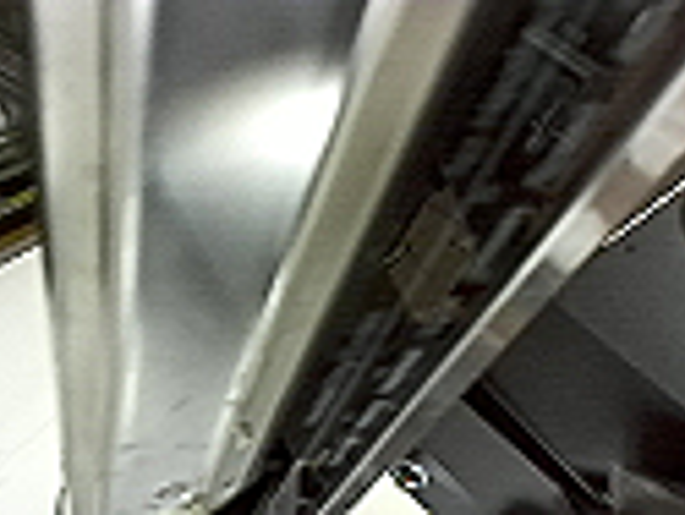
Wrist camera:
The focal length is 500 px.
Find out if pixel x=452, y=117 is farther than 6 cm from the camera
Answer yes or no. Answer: Yes
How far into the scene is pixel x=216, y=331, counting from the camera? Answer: Around 13.4 cm
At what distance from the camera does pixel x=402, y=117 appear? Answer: Around 10.4 cm
